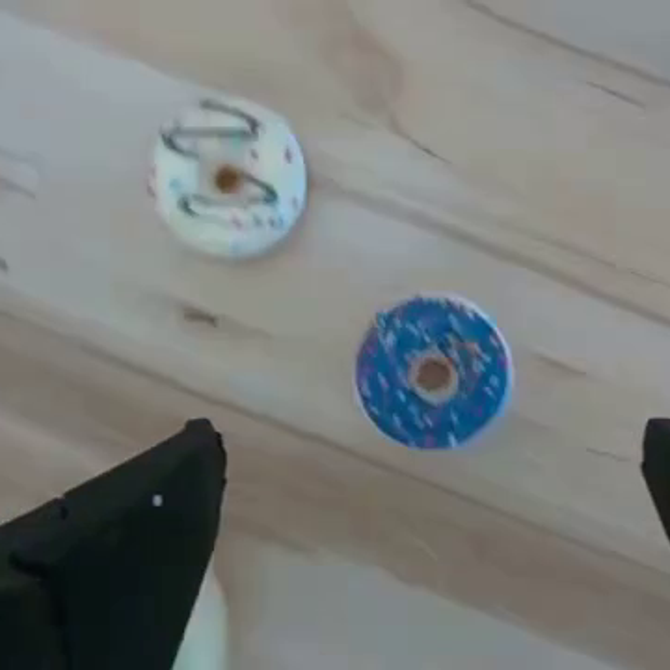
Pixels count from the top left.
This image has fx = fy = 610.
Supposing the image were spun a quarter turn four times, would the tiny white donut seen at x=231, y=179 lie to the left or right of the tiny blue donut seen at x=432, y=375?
left
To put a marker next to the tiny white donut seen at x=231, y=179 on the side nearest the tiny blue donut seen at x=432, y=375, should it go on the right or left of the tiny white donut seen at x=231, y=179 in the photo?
right
